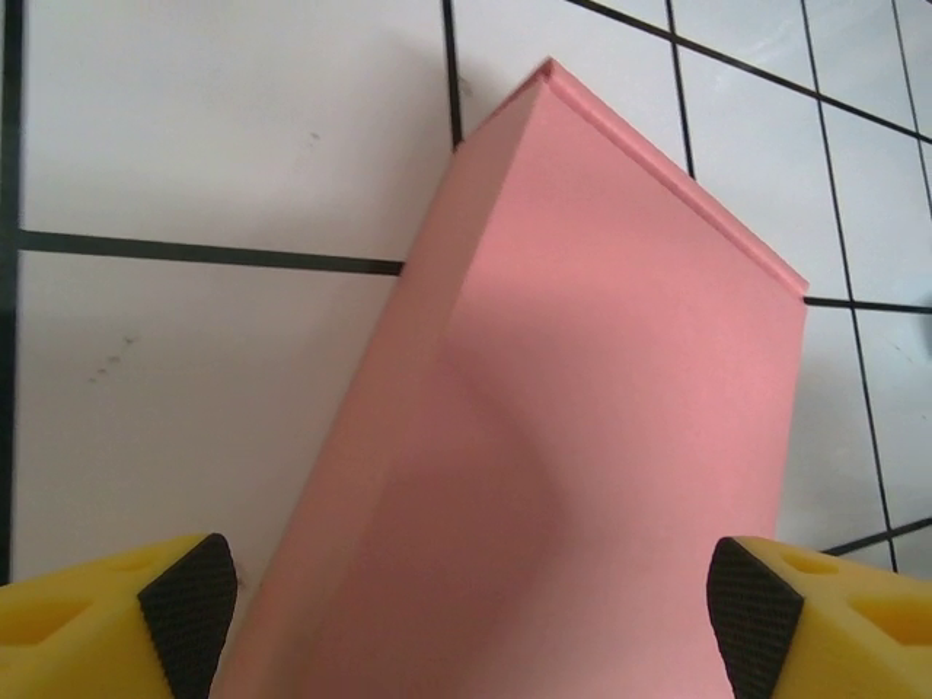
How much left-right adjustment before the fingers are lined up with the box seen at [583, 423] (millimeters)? right 23
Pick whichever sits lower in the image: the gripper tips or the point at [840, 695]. the point at [840, 695]
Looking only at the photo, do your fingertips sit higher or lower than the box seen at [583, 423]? lower
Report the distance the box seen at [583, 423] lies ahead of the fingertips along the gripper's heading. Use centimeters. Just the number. 3.0
